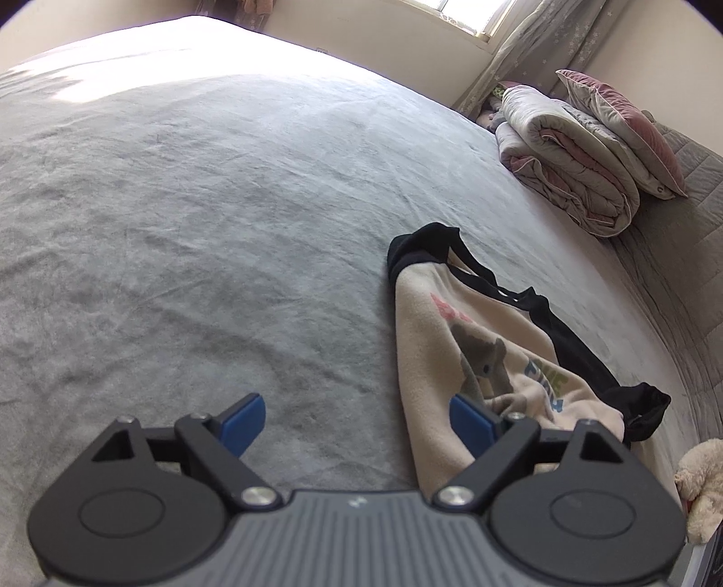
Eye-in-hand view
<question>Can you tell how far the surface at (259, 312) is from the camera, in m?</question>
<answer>Roughly 0.23 m from the viewpoint.</answer>
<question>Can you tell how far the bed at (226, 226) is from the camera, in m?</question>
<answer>Roughly 0.27 m from the viewpoint.</answer>
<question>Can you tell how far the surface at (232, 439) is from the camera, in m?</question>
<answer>Roughly 0.11 m from the viewpoint.</answer>
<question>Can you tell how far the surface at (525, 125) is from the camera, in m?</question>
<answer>Roughly 0.78 m from the viewpoint.</answer>
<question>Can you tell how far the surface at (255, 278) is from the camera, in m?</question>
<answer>Roughly 0.25 m from the viewpoint.</answer>
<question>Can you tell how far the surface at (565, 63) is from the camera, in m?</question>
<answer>Roughly 1.46 m from the viewpoint.</answer>
